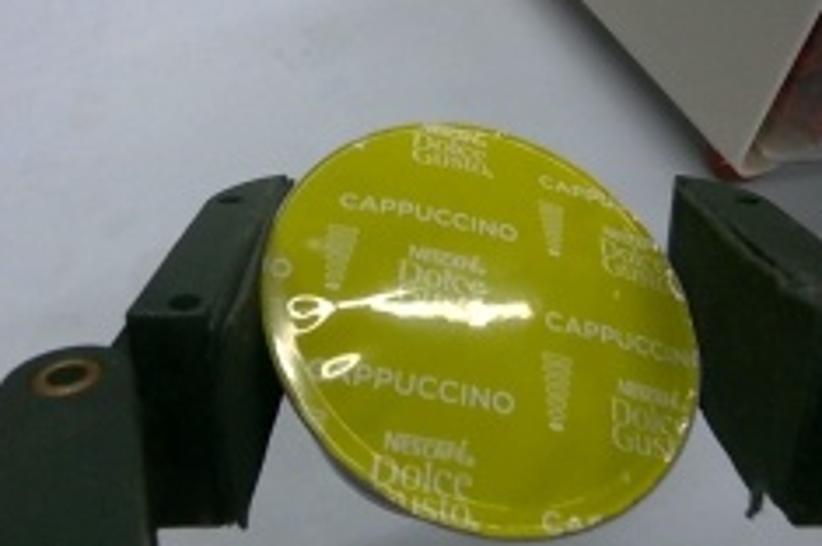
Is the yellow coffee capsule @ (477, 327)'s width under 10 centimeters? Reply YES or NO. YES
